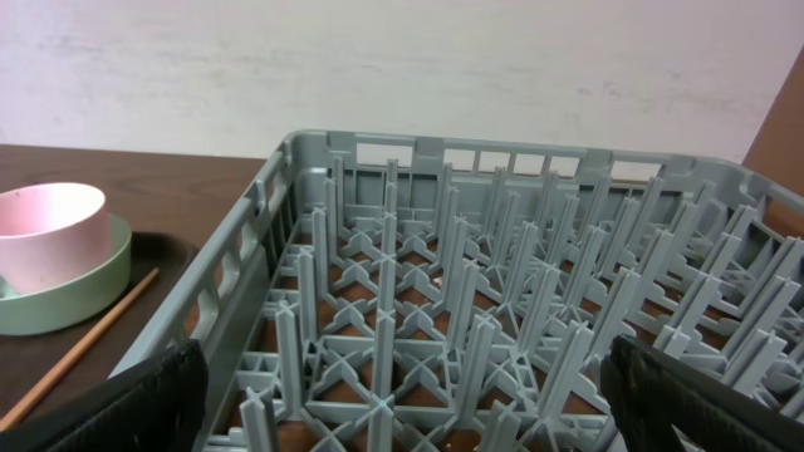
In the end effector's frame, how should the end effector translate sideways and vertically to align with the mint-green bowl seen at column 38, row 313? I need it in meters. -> The sideways and vertical offset from the gripper's axis to the mint-green bowl seen at column 38, row 313 is 0.249 m left and 0.100 m down.
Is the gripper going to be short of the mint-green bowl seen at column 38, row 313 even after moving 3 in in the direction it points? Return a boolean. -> True
